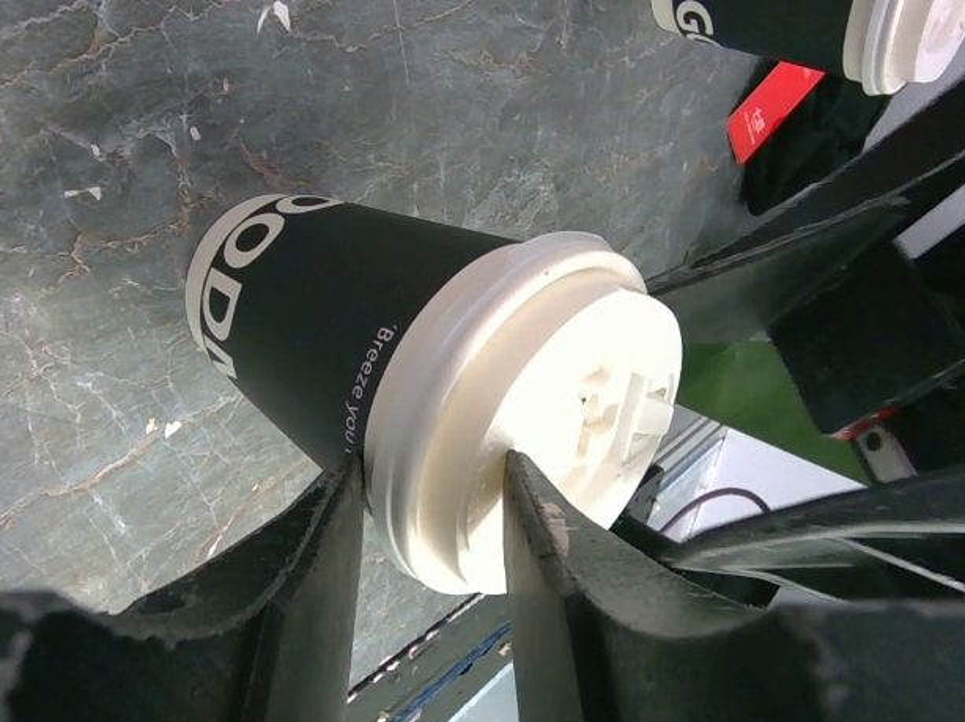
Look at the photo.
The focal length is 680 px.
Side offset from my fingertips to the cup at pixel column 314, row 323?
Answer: Left: 2.6 centimeters.
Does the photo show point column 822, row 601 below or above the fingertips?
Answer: Below.
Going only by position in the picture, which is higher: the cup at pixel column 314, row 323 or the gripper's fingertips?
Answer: The cup at pixel column 314, row 323.
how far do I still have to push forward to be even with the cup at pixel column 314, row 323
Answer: Roughly 2.9 centimeters.
